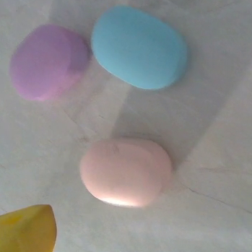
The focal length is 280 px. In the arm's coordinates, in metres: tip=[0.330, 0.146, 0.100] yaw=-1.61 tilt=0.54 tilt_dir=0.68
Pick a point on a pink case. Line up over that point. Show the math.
Pink case: at (126, 170)
Spot straight below the gripper: (219, 159)
Error right in the picture ~ -0.052 m
Error up in the picture ~ -0.006 m
Picture right, in the arm's axes = (cos(yaw), sin(yaw)) = (cos(-1.61), sin(-1.61)) = (-0.039, -0.999)
Picture up, in the arm's axes = (-sin(yaw), cos(yaw)) = (0.999, -0.039)
Move = error right * picture right + error up * picture up = -0.052 * (-0.039, -0.999) + (-0.006) * (0.999, -0.039) = (-0.004, 0.052) m
Goal = tip + move = (0.330, 0.146) + (-0.004, 0.052) = (0.326, 0.198) m
Length of the move = sqrt((-0.004)**2 + 0.052**2) = 0.052 m
Lined up already (within 0.02 m)? 0.052 >= 0.02, so no
